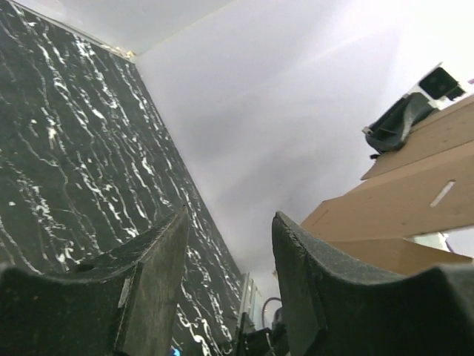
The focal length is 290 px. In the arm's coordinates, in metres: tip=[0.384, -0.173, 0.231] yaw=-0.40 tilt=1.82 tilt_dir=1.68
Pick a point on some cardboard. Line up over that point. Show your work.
Cardboard: pixel (417, 192)
Where the gripper would land: left of the picture
Offset right in the picture ≈ 0.097 m
Offset up in the picture ≈ 0.101 m
Picture right, in the arm's axes = (cos(yaw), sin(yaw)) = (cos(-0.40), sin(-0.40)) = (0.921, -0.389)
Picture up, in the arm's axes = (-sin(yaw), cos(yaw)) = (0.389, 0.921)
Move = offset right × picture right + offset up × picture up = 0.097 × (0.921, -0.389) + 0.101 × (0.389, 0.921) = (0.129, 0.055) m
Goal = tip + move = (0.384, -0.173) + (0.129, 0.055) = (0.513, -0.118) m
Distance to move = √(0.129² + 0.055²) = 0.140 m
Already lined up (within 0.02 m)? 0.140 ≥ 0.02, so no
